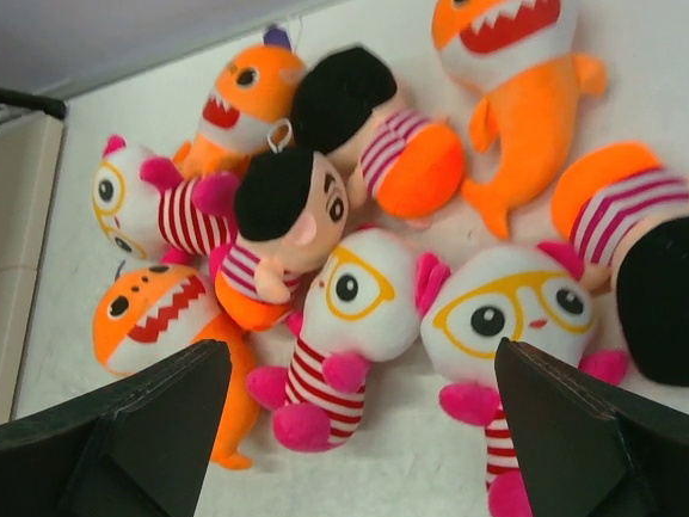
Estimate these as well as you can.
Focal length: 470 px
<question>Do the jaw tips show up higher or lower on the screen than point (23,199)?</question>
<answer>Lower</answer>
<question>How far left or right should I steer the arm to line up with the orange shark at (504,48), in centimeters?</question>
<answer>Right 11.2 cm</answer>
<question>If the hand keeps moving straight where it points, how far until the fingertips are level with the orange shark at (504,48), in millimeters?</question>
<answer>Around 289 mm</answer>
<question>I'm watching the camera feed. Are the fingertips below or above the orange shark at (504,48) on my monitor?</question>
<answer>Below</answer>
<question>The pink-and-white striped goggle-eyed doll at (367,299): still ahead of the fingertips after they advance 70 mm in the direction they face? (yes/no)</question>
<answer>Yes</answer>
